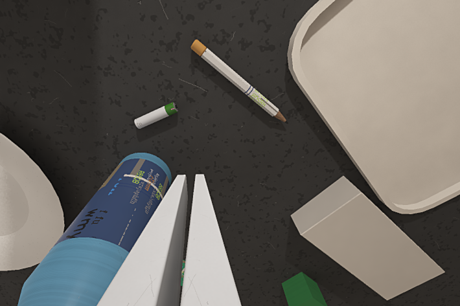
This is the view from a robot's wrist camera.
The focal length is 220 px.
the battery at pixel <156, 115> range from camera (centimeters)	21
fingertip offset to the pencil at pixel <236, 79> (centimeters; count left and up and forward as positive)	[-4, 4, 11]
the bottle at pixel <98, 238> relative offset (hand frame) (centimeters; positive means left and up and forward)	[6, -3, -1]
